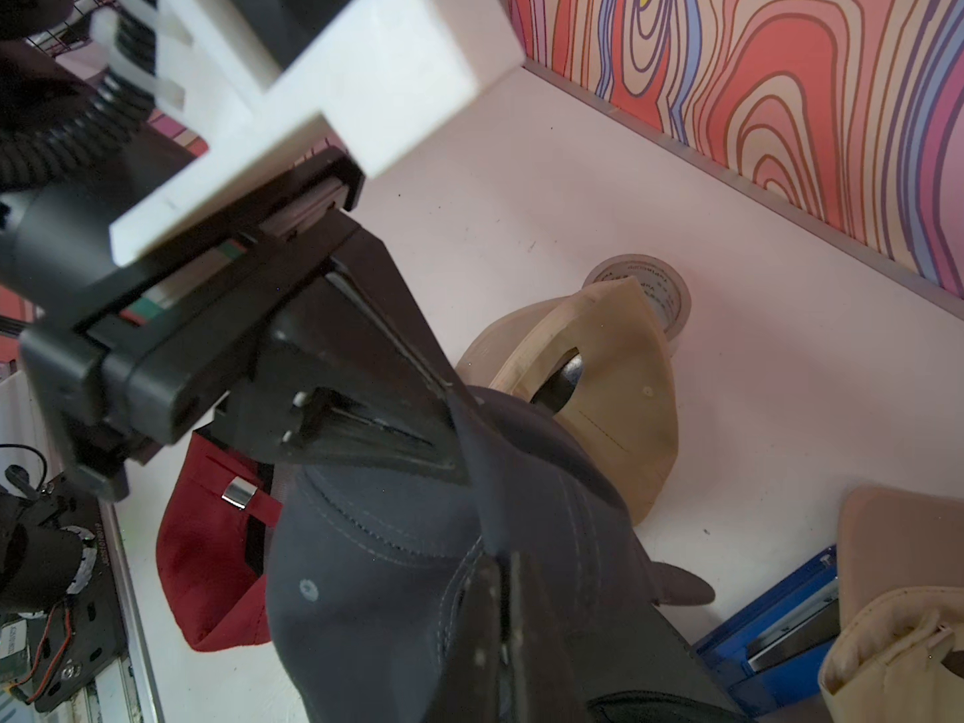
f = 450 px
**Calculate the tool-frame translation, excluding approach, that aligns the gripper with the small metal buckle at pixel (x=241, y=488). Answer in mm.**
Go 225 millimetres left and 192 millimetres down.

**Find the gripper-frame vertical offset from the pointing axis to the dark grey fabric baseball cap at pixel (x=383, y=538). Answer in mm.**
Move the gripper 42 millimetres down.

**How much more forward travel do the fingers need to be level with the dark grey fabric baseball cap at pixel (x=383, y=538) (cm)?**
Estimated 4.4 centimetres.

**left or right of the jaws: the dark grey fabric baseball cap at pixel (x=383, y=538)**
I'd say left.

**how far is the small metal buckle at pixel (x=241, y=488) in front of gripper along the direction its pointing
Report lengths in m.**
I'd say 0.210 metres.

